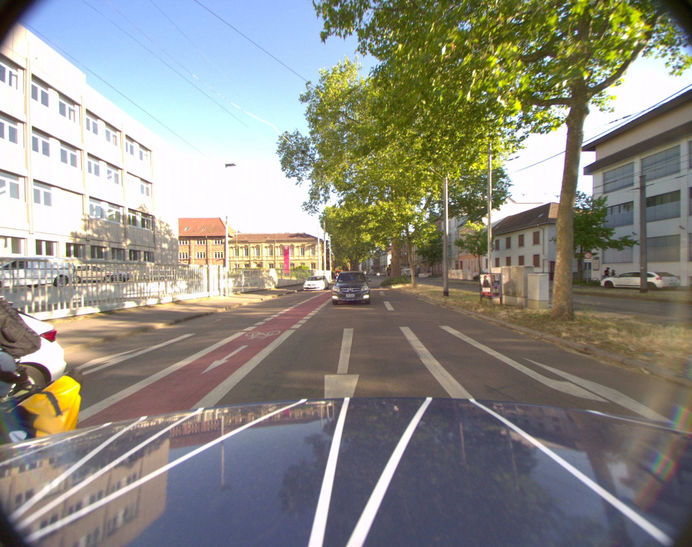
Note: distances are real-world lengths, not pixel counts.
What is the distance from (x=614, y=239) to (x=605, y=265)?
9.11 ft

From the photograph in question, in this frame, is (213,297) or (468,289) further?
(468,289)

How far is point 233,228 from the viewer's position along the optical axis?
2830 inches

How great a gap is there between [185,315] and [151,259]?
3322 centimetres

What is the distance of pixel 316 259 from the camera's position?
64.0 metres

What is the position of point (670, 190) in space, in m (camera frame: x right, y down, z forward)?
(27.63, -7.31, 20.78)

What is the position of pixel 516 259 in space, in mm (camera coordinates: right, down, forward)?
(26915, -2623, 38645)

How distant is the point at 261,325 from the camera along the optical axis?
26.5 ft

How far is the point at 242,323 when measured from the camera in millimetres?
8672

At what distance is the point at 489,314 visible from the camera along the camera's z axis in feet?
26.1

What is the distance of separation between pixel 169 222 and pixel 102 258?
34.4ft

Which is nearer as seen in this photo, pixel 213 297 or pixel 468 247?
pixel 213 297

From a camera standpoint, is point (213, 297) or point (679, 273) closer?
point (213, 297)

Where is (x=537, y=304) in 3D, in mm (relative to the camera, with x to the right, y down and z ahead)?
(6110, 905, 7807)

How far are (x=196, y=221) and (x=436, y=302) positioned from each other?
247 feet

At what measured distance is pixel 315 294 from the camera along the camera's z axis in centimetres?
1968

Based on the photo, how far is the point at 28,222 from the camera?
2092 cm

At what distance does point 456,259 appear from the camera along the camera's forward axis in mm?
58179

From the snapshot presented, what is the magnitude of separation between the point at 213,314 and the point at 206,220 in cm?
6848

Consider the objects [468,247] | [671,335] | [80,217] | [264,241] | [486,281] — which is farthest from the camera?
[264,241]

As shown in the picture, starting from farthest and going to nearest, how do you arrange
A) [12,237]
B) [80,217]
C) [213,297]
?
[80,217] > [12,237] > [213,297]

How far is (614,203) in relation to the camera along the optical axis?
81.9 feet

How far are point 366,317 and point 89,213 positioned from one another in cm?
3397
